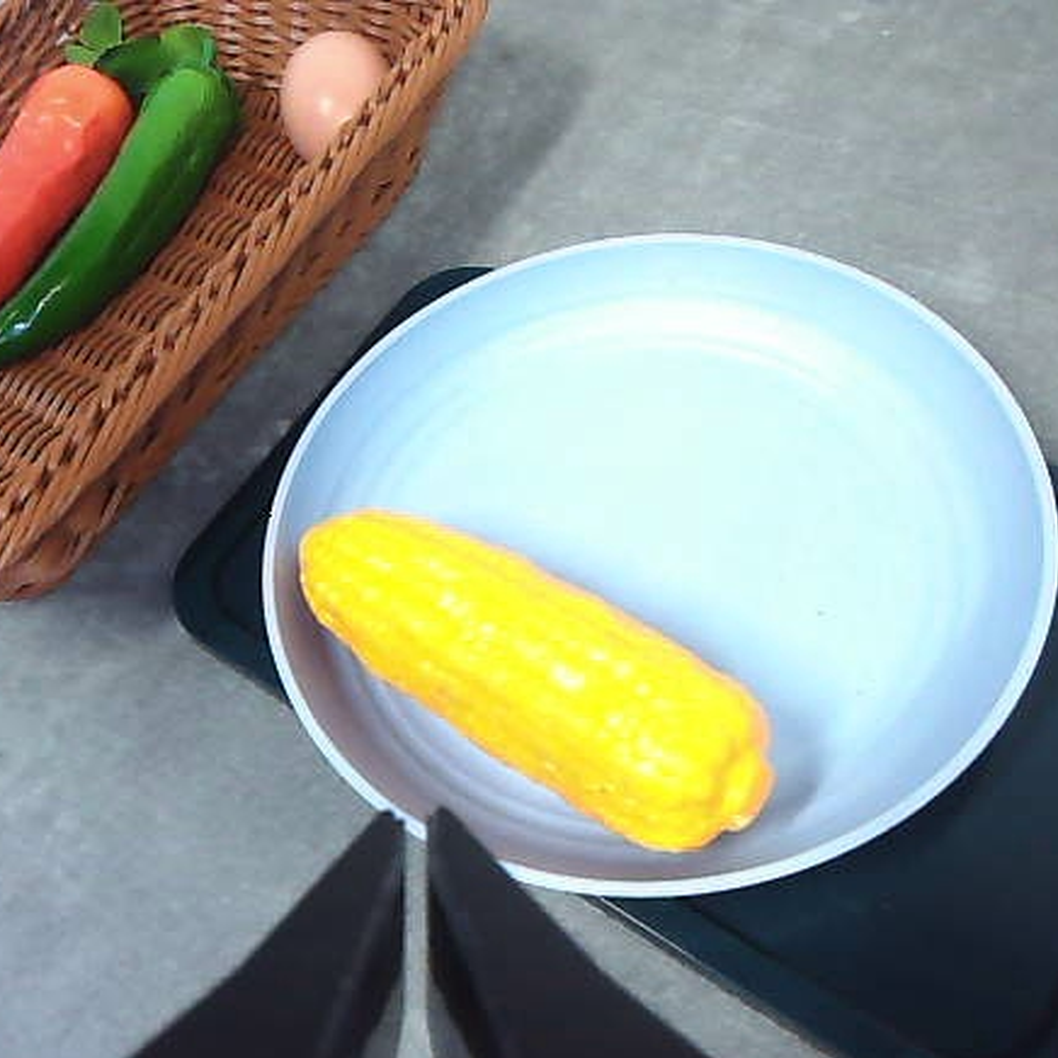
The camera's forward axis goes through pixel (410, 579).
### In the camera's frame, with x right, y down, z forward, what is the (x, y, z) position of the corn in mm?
[32, 23, 243]

